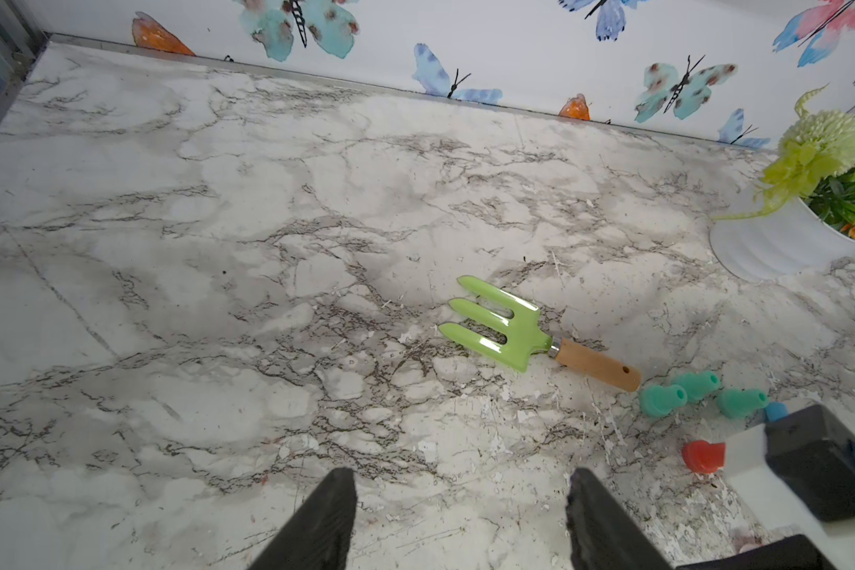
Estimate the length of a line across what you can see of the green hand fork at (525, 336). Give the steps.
Physical span ≈ 18.9 cm
Opposite edges: (449, 302), (637, 388)
Span in pixels = √((637 − 449)² + (388 − 302)²) = 207 px
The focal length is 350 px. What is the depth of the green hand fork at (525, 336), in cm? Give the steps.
Distance = focal length × physical span / span in pixels = 350 × 18.9 / 207 = 32.0 cm
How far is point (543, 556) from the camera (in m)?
0.270
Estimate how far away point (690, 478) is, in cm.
32.7
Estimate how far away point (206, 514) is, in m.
0.232
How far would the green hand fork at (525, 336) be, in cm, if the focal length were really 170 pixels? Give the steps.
Distance = focal length × physical span / span in pixels = 170 × 18.9 / 207 = 15.5 cm
